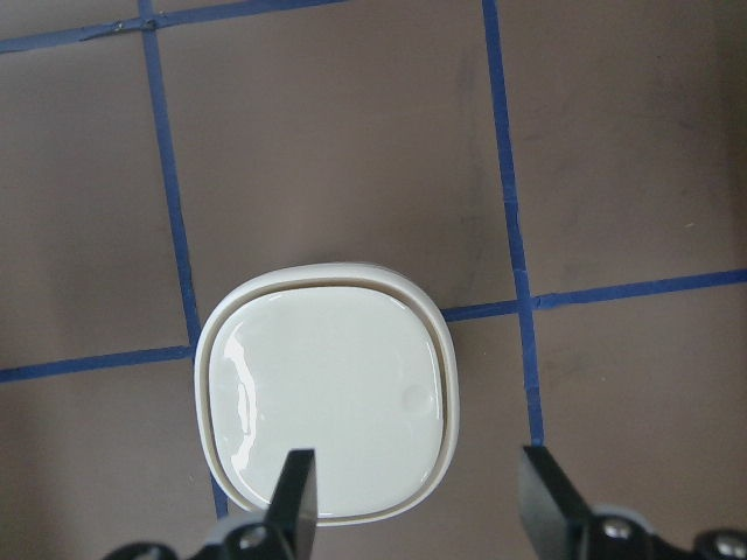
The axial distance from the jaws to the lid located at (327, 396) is 0.106 m.
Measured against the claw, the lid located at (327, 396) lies left.
